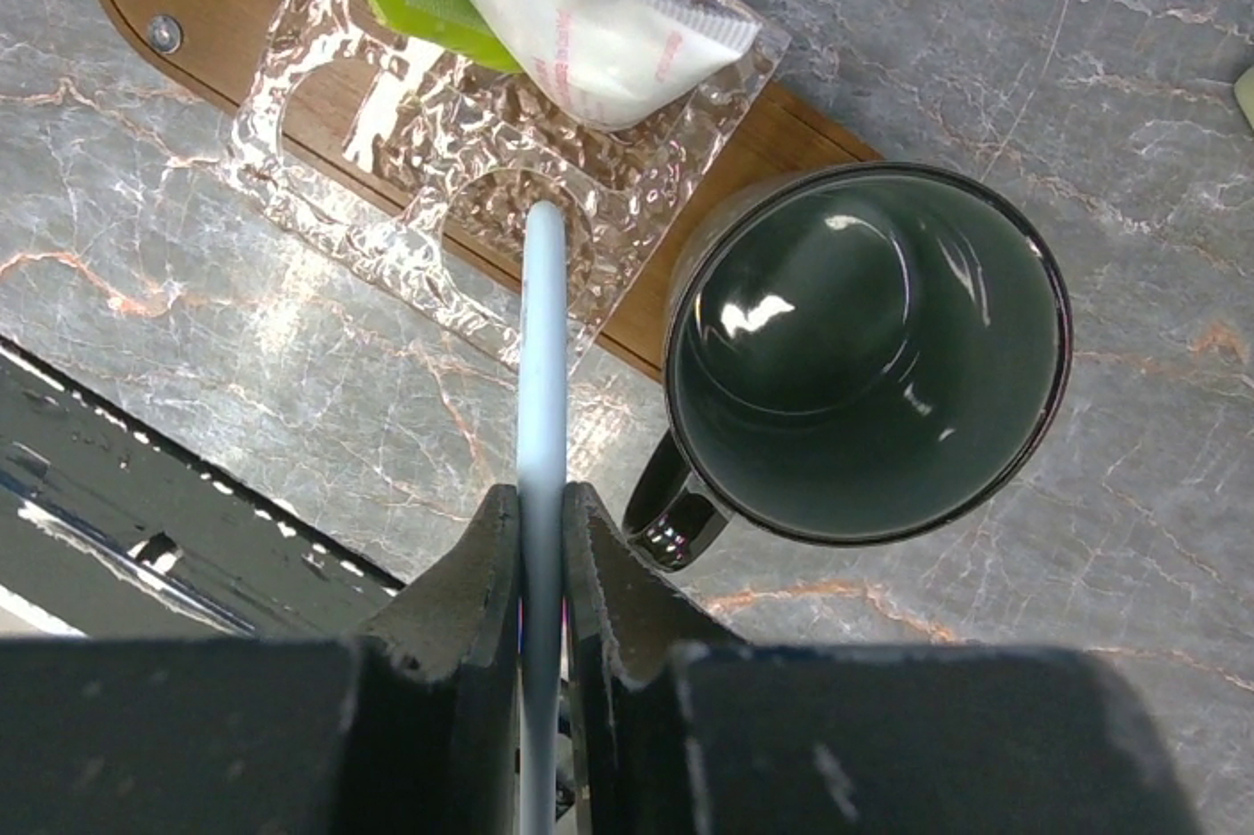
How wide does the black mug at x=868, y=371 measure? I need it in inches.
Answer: 3.5
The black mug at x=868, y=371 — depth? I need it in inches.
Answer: 9.9
